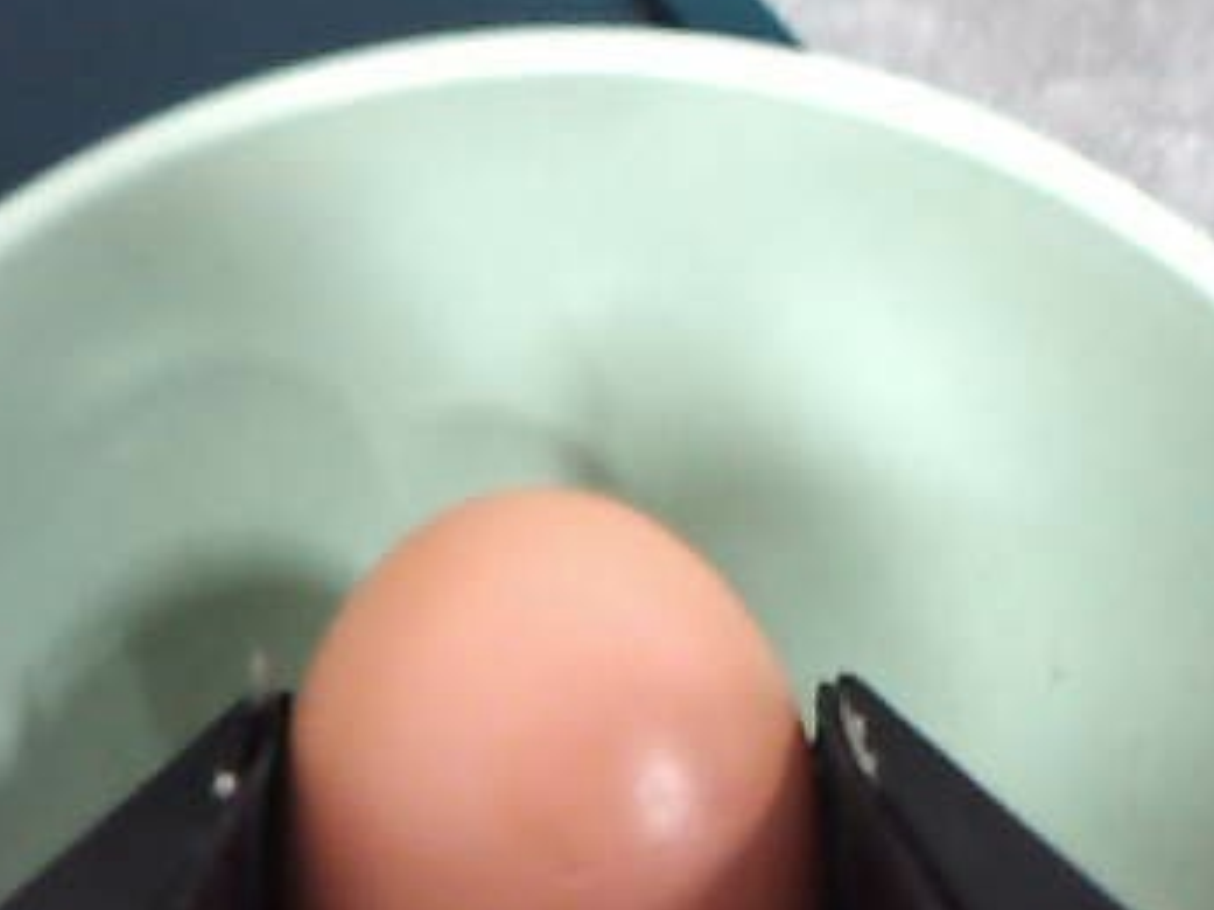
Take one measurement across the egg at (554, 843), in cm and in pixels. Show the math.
Actual size ~ 3.6 cm
Edges: (285, 843), (816, 843)
Apparent size = 816 - 285 = 531 px
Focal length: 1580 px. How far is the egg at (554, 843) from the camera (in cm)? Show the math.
Depth = focal length * actual size / apparent size = 1580 * 3.6 / 531 = 10.7 cm
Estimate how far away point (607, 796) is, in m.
0.100
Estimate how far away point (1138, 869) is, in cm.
13.4
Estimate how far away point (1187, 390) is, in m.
0.121
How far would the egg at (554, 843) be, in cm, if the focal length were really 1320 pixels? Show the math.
Depth = focal length * actual size / apparent size = 1320 * 3.6 / 531 = 8.9 cm
